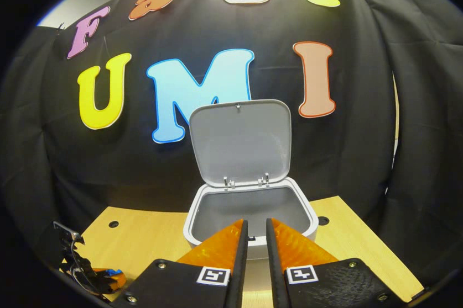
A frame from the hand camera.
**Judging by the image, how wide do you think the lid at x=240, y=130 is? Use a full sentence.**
The estimated width of the lid at x=240, y=130 is 7.5 in.

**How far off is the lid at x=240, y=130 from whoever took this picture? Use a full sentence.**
The image puts the lid at x=240, y=130 at a depth of 12.7 in.

